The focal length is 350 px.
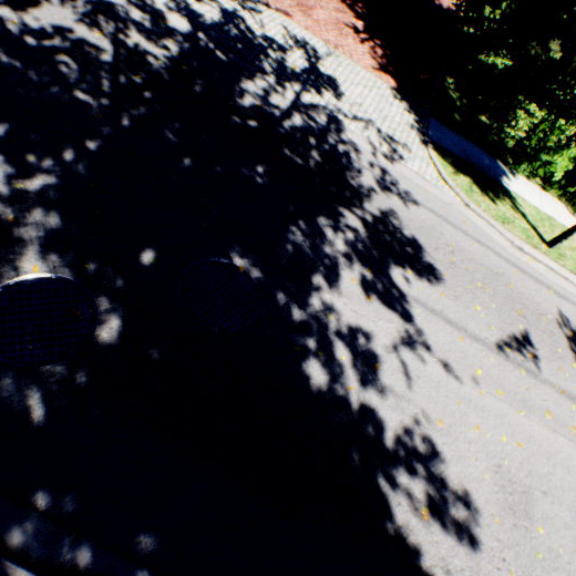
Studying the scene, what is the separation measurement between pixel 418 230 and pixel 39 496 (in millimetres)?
7318

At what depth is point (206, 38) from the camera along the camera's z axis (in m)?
8.15

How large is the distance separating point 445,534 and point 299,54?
34.3 ft

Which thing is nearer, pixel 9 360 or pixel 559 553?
pixel 9 360

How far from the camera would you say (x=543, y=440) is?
5.81 meters

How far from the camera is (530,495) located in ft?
16.9

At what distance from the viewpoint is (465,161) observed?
9.83 metres

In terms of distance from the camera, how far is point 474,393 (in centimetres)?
576

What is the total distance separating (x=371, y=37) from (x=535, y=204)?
702 centimetres

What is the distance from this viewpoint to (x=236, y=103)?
24.1 ft

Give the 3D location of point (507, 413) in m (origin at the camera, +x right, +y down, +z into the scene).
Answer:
(3.54, 2.05, 5.82)

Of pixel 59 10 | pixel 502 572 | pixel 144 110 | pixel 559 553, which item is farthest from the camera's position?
pixel 59 10

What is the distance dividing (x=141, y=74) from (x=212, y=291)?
15.4 feet

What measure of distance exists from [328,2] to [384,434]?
41.9 feet

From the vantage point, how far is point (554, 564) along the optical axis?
472cm

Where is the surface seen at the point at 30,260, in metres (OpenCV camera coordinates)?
(-3.09, -0.32, 4.11)

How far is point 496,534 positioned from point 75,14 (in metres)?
11.0

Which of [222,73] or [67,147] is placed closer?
[67,147]

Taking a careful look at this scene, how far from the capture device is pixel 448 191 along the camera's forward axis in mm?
8812

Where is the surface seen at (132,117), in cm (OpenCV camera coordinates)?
(-263, -284, 601)

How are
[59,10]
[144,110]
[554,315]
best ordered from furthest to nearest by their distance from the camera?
[554,315]
[59,10]
[144,110]

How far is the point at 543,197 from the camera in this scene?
10530mm

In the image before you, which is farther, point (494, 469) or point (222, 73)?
point (222, 73)
